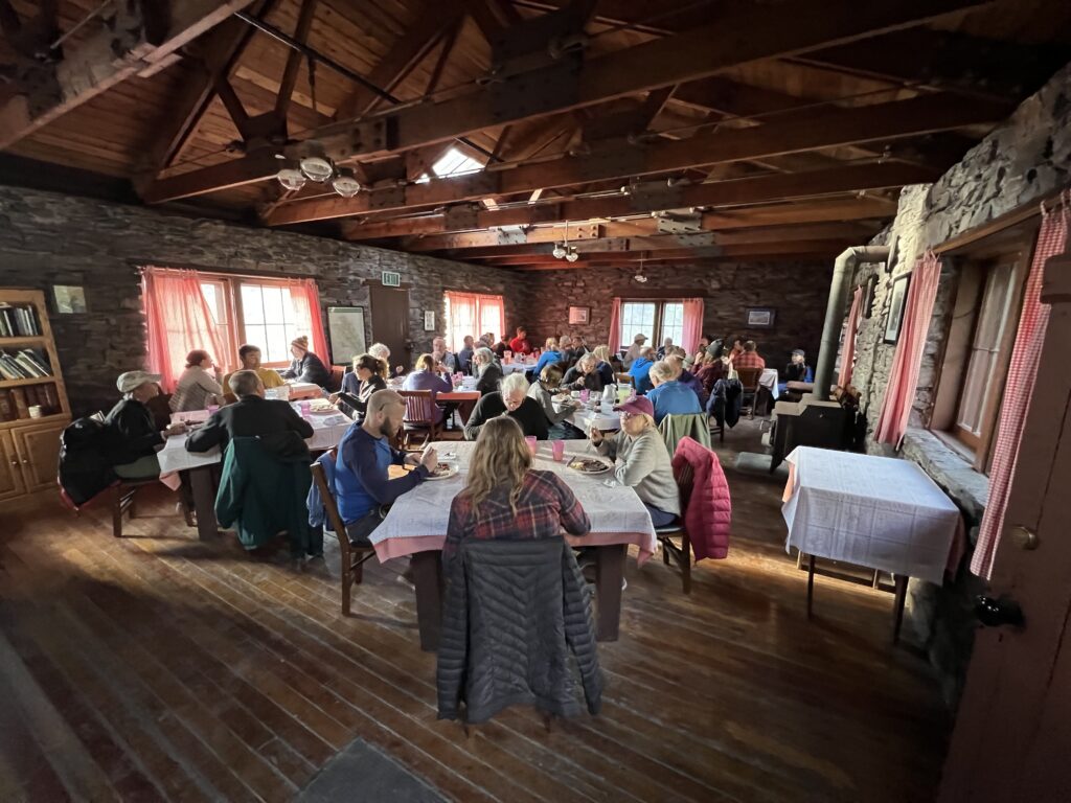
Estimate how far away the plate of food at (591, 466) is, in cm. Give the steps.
Endpoints: (567, 463), (610, 468)
True size ~ 24.0 cm
Size in the image = sqrt((610 - 567)**2 + (468 - 463)**2) = 43 px
Focal length ~ 440 px
Depth = focal length * true size / size in the image = 440 * 24.0 / 43 = 245.6 cm
